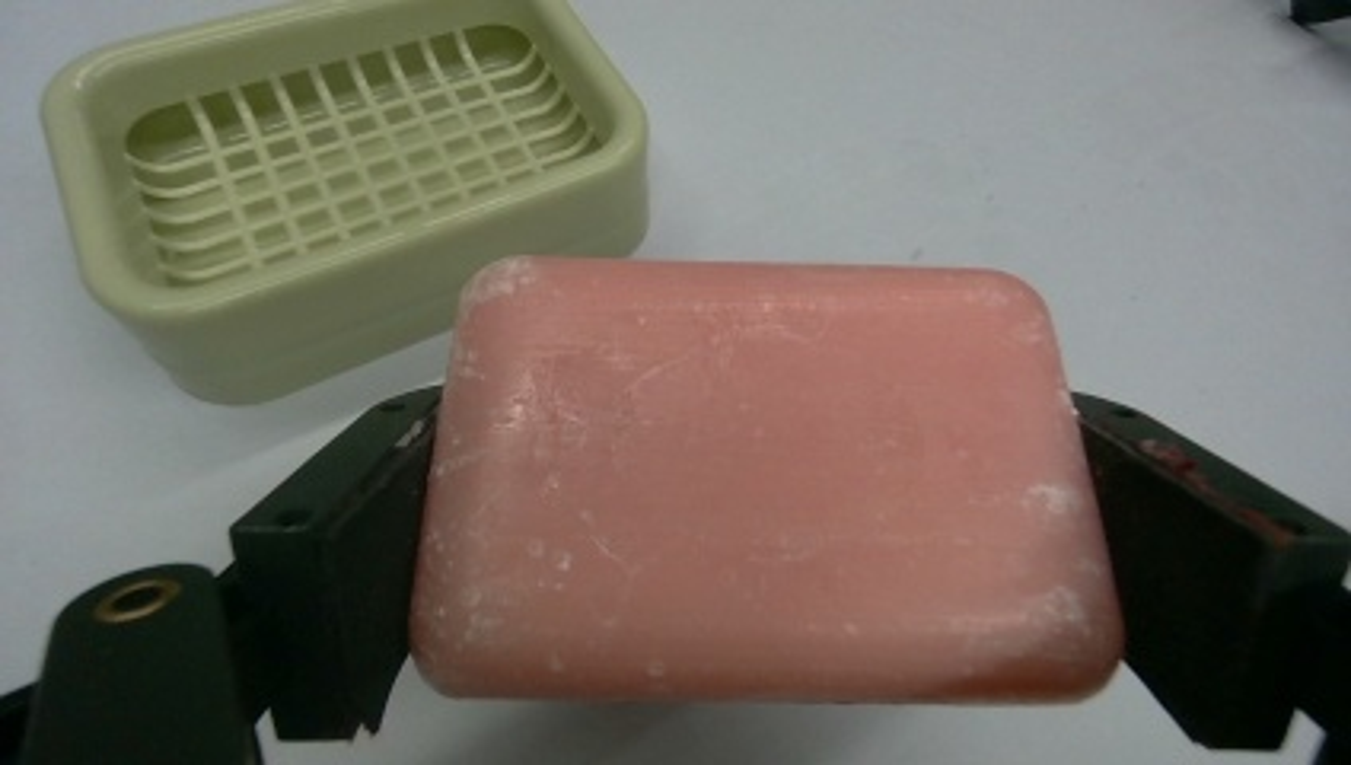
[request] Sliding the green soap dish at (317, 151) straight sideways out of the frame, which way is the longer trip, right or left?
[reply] right
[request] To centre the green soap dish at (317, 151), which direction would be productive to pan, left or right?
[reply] left
